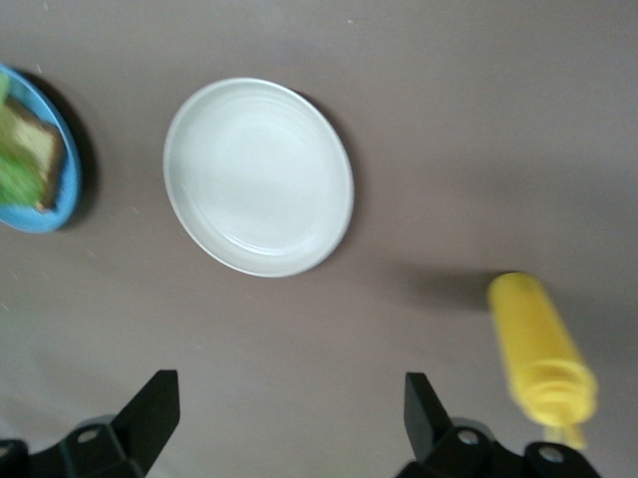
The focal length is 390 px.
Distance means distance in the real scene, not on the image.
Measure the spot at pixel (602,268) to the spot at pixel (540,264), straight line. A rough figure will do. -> 51 mm
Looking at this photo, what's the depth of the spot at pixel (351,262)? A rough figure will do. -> 414 mm
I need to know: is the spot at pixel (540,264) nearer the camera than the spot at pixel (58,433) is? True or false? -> true
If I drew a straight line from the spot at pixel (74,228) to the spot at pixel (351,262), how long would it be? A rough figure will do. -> 371 mm
